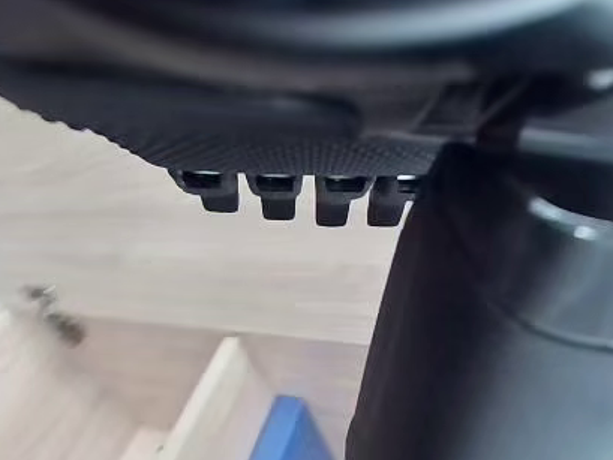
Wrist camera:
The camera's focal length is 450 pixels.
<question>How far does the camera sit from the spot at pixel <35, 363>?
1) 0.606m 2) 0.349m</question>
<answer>1) 0.606m</answer>
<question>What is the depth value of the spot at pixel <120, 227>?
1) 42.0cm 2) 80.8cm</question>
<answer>1) 42.0cm</answer>
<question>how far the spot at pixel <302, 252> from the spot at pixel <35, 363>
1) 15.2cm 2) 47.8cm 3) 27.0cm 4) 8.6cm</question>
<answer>2) 47.8cm</answer>
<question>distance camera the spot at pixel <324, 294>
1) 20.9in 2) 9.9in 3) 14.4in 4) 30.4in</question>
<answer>3) 14.4in</answer>
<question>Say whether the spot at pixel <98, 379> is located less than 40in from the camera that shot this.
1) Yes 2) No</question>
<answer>1) Yes</answer>
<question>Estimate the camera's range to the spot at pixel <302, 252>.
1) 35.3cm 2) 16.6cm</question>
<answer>1) 35.3cm</answer>
